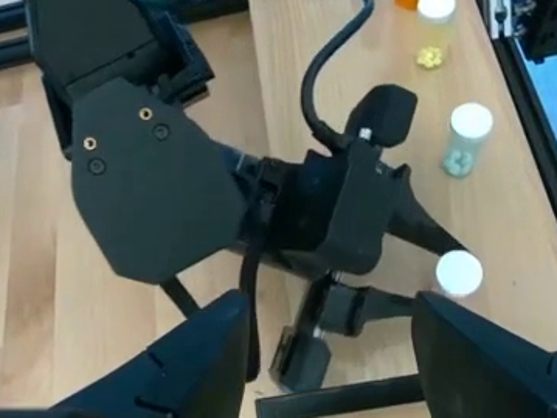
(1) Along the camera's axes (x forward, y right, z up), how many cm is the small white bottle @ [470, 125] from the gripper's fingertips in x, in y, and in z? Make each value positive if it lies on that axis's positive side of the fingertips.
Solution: (21.7, 11.0, 8.8)
